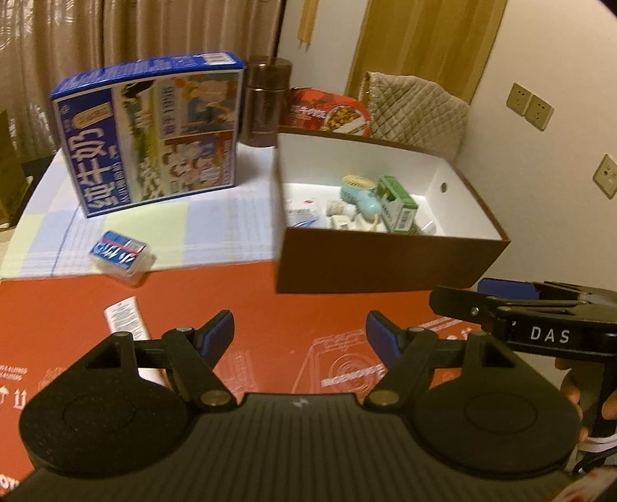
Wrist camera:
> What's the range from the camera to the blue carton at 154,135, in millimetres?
356 mm
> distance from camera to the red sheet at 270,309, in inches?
14.0 in
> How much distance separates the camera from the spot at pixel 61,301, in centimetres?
28.8 cm
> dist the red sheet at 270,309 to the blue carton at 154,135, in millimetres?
294 mm
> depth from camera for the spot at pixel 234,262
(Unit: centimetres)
39.4 cm
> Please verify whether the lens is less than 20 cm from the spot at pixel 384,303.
nope
